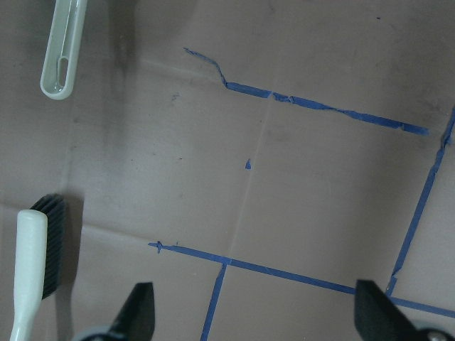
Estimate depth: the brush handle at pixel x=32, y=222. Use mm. 420 mm, roughly.
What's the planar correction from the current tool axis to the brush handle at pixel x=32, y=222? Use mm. Go 263 mm left and 37 mm down.
